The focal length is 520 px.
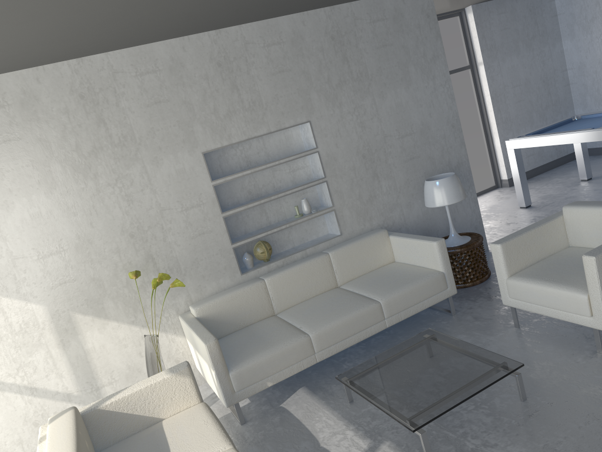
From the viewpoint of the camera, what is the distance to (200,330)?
11.1 feet

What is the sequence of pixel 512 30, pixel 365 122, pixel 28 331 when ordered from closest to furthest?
1. pixel 28 331
2. pixel 365 122
3. pixel 512 30

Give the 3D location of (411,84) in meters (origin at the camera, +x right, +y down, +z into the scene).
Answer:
(0.98, -1.25, 4.60)

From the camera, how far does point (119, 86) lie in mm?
3606

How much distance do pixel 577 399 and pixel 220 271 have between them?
249 cm

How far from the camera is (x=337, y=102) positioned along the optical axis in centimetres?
431

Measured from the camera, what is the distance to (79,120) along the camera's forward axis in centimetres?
352

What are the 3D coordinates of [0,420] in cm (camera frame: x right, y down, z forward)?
(-198, 128, 344)

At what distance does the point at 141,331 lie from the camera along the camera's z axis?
149 inches

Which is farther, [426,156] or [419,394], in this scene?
[426,156]

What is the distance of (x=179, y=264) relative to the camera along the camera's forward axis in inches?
152

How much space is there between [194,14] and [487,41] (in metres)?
5.04

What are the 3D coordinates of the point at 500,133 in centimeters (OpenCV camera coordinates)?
(276, -128, 720)

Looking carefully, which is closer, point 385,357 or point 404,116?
point 385,357

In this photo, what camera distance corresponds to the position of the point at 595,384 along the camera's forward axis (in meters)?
2.68

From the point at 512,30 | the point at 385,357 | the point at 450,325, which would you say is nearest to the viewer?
the point at 385,357

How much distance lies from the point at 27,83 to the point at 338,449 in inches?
116

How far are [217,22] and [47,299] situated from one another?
2.22 meters

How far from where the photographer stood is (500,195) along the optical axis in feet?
23.0

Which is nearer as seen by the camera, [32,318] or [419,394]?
[419,394]

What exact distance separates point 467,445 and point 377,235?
2027 mm

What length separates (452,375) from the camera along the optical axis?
9.13ft

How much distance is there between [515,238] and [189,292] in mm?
2330
